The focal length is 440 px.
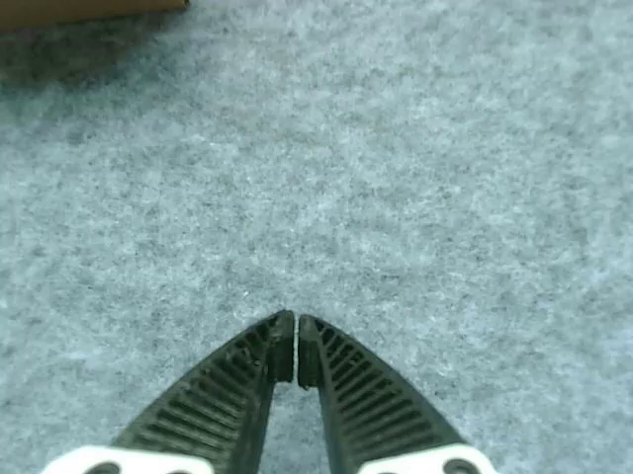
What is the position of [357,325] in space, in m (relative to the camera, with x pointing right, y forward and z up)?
(0.009, 0.138, -0.027)

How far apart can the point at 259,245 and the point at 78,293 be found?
0.064 meters

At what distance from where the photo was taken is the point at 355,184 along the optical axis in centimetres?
14.5

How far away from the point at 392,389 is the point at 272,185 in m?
0.080

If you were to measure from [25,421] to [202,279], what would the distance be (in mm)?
75

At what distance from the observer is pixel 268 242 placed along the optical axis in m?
0.146

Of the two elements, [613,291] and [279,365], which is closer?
[279,365]

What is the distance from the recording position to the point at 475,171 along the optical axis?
0.142 meters

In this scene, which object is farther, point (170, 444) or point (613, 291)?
point (613, 291)

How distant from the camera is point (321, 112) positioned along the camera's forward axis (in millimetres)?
151

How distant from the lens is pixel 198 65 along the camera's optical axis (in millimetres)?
159

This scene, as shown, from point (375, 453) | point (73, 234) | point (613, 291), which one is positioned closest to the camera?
point (375, 453)

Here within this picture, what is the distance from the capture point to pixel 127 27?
0.544 ft

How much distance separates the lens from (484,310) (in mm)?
135

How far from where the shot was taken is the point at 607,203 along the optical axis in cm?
13.6

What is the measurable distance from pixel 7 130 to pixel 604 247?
208 millimetres

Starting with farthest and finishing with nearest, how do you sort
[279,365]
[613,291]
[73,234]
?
[73,234]
[613,291]
[279,365]

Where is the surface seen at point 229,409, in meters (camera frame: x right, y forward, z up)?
(-0.019, 0.088, -0.034)

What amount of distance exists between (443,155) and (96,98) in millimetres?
125

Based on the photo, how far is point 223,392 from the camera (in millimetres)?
93

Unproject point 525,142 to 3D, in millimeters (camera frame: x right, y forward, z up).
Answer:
(62, 142, 30)

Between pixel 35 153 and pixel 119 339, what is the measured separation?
75mm
